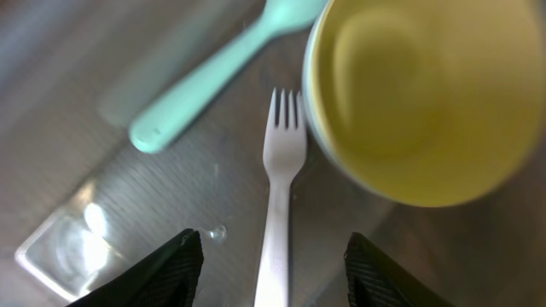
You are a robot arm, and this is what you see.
If the yellow bowl seen at column 423, row 71 were pushed directly toward the centre of the photo, which way would it move in the image, left or right? left
Of two statements, 'the yellow bowl seen at column 423, row 71 is left of the centre' and 'the yellow bowl seen at column 423, row 71 is right of the centre', which is true, the first or the second? the second
